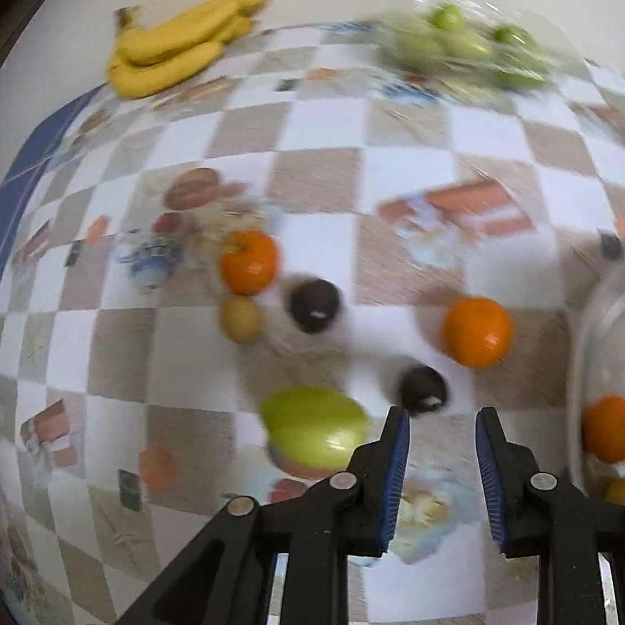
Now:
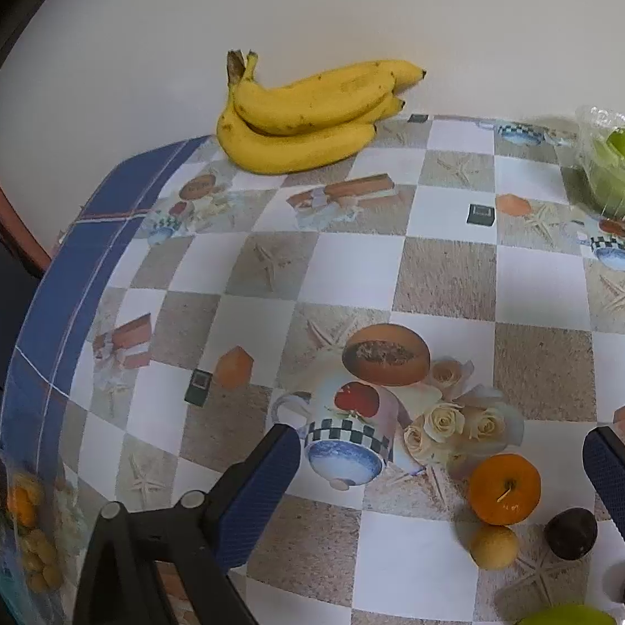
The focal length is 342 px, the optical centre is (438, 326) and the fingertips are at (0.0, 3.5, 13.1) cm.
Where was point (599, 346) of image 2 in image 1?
[369, 157]
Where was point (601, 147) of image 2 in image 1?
[408, 18]
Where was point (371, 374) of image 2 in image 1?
[179, 204]
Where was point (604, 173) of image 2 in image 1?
[406, 36]
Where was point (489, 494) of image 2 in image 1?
[229, 261]
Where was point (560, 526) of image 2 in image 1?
[300, 297]
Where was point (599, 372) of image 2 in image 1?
[364, 175]
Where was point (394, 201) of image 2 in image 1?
[225, 90]
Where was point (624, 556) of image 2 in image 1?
[400, 351]
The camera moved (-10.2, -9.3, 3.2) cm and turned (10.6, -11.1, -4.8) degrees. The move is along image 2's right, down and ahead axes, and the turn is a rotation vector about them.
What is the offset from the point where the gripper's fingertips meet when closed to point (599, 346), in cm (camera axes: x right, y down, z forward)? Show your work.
In image 1: (369, 157)
Lens distortion: too large to triangulate
Estimated depth ~ 20.9 cm
Right of the camera ~ 10.7 cm
Down from the camera ~ 1.3 cm
From the fingertips = (right, down, depth) - fingertips = (10.7, 1.3, 20.9) - (0.0, 3.5, 13.1) = (10.7, -2.2, 7.8) cm
Between the fingers? no
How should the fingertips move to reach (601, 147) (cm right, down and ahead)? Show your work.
In image 1: (408, 18)
Lens distortion: too large to triangulate
Estimated depth ~ 24.8 cm
Right of the camera ~ 14.5 cm
Down from the camera ~ -15.9 cm
From the fingertips = (right, down, depth) - fingertips = (14.5, -15.9, 24.8) - (0.0, 3.5, 13.1) = (14.5, -19.4, 11.7) cm
Between the fingers? no
